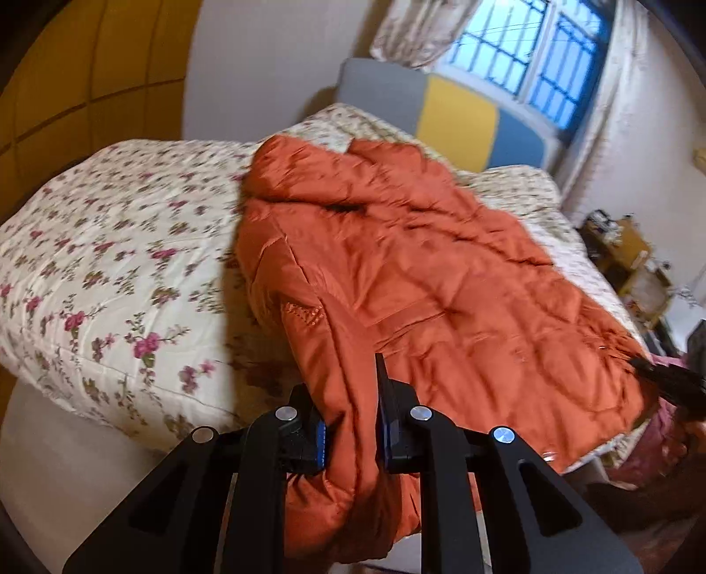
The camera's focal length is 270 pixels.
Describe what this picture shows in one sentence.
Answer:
A black gripper holds part of an orange padded jacket spread on a bed with a floral sheet, with a barred window behind and another dark gripper at the right edge.
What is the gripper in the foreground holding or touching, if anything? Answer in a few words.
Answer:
Part of an orange padded jacket
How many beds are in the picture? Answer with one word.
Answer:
One
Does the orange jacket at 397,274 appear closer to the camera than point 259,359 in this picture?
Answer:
no
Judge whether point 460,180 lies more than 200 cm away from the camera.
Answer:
no
